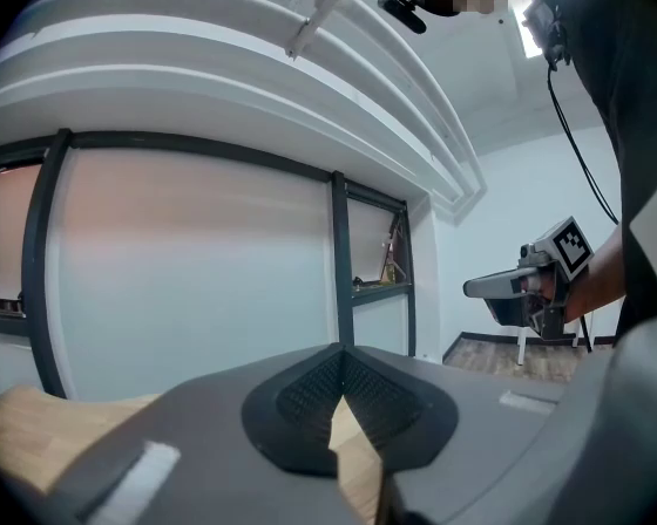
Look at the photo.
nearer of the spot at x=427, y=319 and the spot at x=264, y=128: the spot at x=264, y=128
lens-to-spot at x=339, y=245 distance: 1143 millimetres
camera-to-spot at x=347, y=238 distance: 1184 millimetres
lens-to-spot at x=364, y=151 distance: 972 millimetres
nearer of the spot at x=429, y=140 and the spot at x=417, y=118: the spot at x=417, y=118
